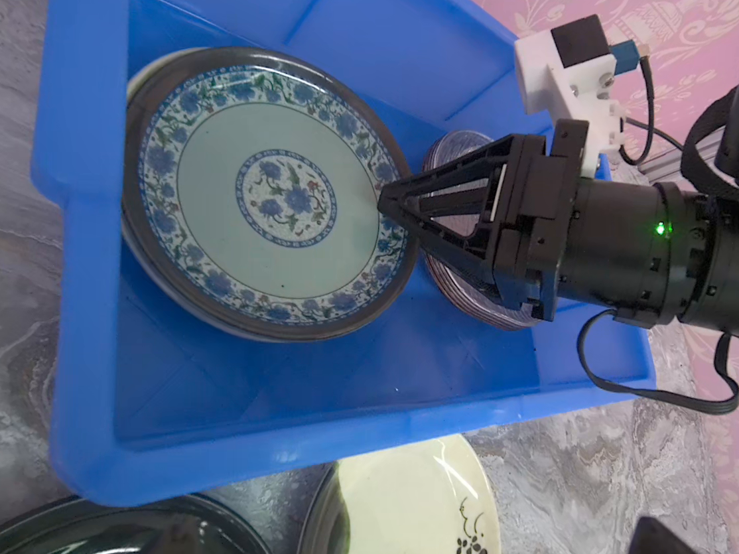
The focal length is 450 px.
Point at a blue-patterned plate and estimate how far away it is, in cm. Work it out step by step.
Position in the image: (265, 158)
Endpoints: (269, 52), (269, 339)
Apparent size = 339 - 52 = 287 px
True size: about 14.6 cm
Distance from the camera = focal length * true size / apparent size = 450 * 14.6 / 287 = 22.9 cm
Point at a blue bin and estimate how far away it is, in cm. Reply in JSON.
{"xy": [186, 407], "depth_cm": 20.6}
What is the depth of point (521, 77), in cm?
24.2
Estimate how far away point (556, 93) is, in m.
0.233
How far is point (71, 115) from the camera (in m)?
0.121
